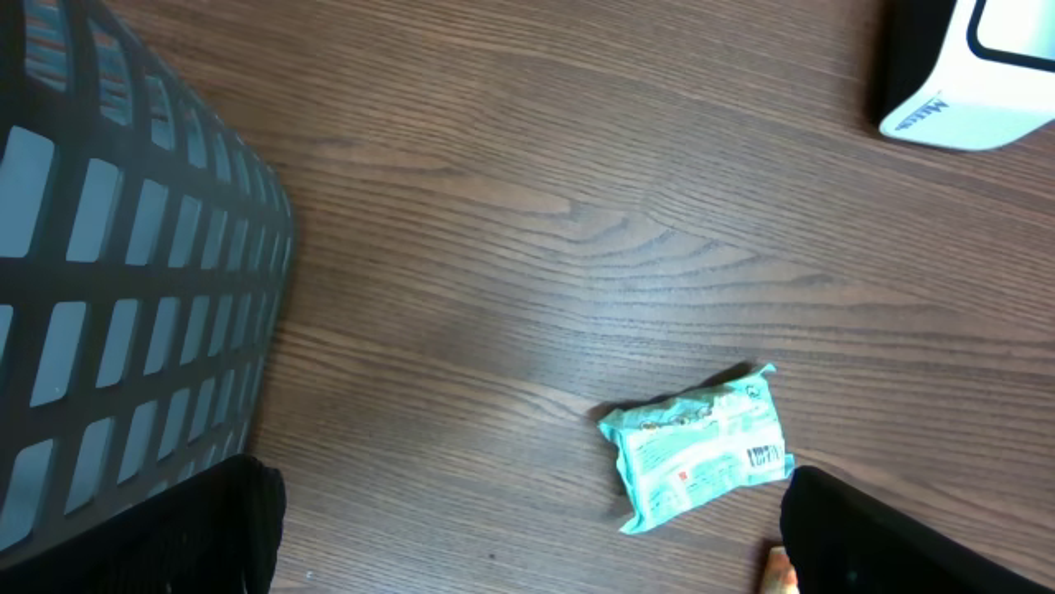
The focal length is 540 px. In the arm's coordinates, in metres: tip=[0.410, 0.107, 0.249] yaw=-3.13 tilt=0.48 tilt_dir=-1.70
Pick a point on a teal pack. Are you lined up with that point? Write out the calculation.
Teal pack: pixel (698, 443)
Where the gripper would land: (498, 358)
Offset right in the image ≈ 0.125 m
Offset up in the image ≈ -0.049 m
Image right, in the arm's axes = (cos(yaw), sin(yaw)) = (cos(-3.13), sin(-3.13)) = (-1.000, -0.012)
Image up, in the arm's axes = (-sin(yaw), cos(yaw)) = (0.012, -1.000)
Move = offset right · image right + offset up · image up = 0.125 · (-1.000, -0.012) + (-0.049) · (0.012, -1.000) = (-0.126, 0.048) m
Goal = tip + move = (0.410, 0.107) + (-0.126, 0.048) = (0.284, 0.155) m
Length of the move = √((-0.126)² + 0.048²) = 0.135 m
Lined up (within 0.02 m)? 0.135 ≥ 0.02, so no
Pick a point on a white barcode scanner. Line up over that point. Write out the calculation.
White barcode scanner: pixel (973, 47)
Where the gripper would land: (498, 358)
Offset right in the image ≈ 0.262 m
Offset up in the image ≈ 0.183 m
Image right, in the arm's axes = (cos(yaw), sin(yaw)) = (cos(-3.13), sin(-3.13)) = (-1.000, -0.012)
Image up, in the arm's axes = (-sin(yaw), cos(yaw)) = (0.012, -1.000)
Move = offset right · image right + offset up · image up = 0.262 · (-1.000, -0.012) + 0.183 · (0.012, -1.000) = (-0.260, -0.186) m
Goal = tip + move = (0.410, 0.107) + (-0.260, -0.186) = (0.150, -0.079) m
Length of the move = √((-0.260)² + (-0.186)²) = 0.320 m
Lined up before the move (within 0.02 m)? 0.320 ≥ 0.02, so no
